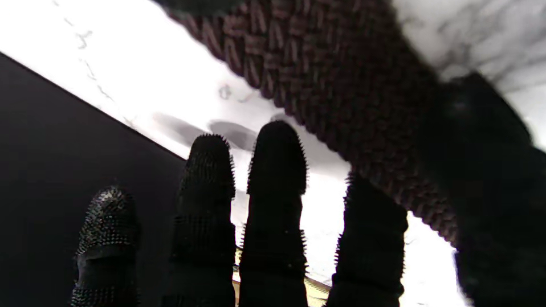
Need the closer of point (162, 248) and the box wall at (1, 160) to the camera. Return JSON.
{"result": "box wall at (1, 160)"}
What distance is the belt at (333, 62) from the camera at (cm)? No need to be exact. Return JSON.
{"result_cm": 8}
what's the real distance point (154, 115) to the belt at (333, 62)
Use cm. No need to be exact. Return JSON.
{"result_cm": 9}
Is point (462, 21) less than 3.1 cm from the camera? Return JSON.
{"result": false}
